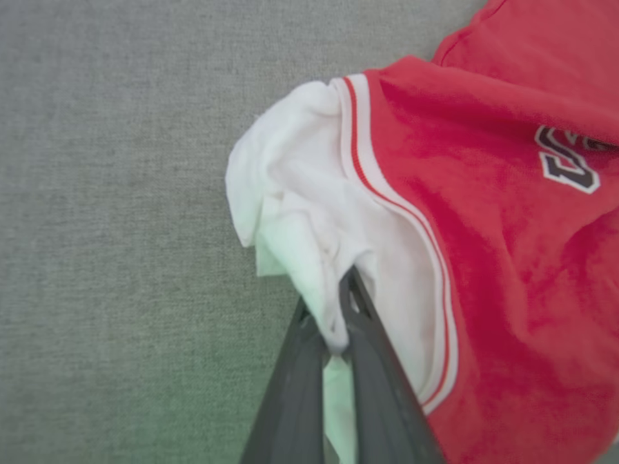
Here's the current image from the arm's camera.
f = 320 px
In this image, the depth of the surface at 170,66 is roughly 14.3 centimetres.
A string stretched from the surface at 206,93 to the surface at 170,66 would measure 2.3 centimetres.
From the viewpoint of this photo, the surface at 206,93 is 13.9 centimetres away.
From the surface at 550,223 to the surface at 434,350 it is 7.1 centimetres.
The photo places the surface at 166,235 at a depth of 12.0 centimetres.
